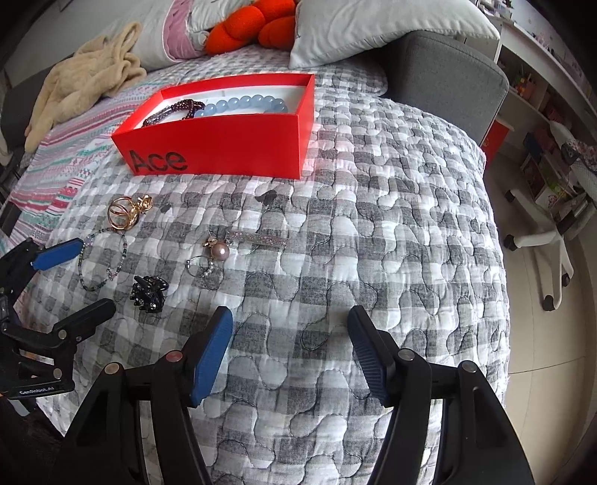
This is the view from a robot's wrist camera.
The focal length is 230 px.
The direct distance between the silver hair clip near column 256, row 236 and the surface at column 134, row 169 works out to 16.5 cm.
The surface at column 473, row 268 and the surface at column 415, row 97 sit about 29.7 cm from each other.
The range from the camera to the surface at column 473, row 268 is 13.4 cm.
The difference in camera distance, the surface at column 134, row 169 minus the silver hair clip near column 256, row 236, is 4.0 cm.
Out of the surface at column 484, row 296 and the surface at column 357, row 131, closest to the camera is the surface at column 484, row 296.
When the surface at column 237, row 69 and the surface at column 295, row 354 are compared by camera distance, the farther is the surface at column 237, row 69.
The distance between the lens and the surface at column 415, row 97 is 26.5 cm.
